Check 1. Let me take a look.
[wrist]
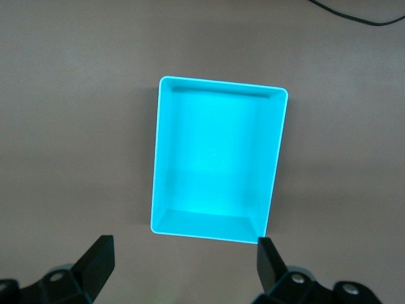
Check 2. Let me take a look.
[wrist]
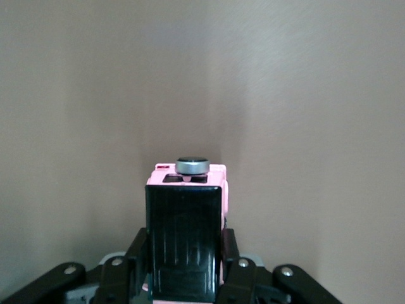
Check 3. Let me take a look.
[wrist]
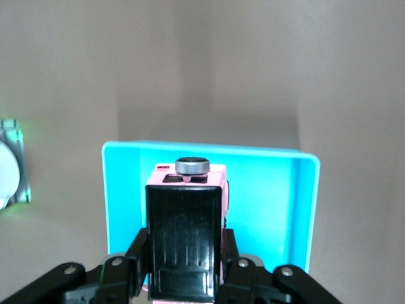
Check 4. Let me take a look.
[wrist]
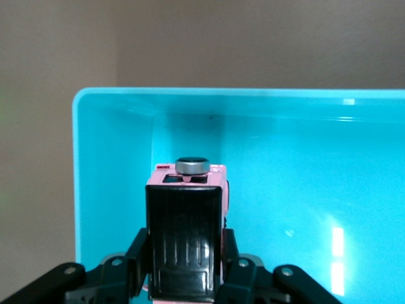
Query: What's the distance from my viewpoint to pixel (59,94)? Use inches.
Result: ~11.6 in
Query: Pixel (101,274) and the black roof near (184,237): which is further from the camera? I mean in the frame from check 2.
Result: the black roof near (184,237)
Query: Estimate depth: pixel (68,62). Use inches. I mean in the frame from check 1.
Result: ~21.5 in
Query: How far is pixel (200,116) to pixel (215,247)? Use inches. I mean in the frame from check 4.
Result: ~5.6 in
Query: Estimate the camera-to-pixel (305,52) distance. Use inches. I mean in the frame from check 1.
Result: ~20.8 in
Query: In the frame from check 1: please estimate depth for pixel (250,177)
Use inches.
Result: ~22.8 in
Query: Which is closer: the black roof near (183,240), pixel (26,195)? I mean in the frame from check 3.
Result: the black roof near (183,240)
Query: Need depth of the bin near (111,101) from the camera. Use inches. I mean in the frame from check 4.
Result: ~7.3 in
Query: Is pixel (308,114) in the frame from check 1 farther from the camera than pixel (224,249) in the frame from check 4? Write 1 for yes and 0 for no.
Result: 1
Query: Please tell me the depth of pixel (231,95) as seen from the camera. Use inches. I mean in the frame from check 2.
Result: ~7.4 in
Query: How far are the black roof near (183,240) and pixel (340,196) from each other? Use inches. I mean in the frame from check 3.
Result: ~14.1 in
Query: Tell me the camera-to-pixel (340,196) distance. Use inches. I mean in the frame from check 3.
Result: ~15.8 in
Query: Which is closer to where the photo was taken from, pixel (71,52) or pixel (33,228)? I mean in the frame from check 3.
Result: pixel (71,52)
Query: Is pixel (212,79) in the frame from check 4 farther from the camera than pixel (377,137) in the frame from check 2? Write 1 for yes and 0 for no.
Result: 1
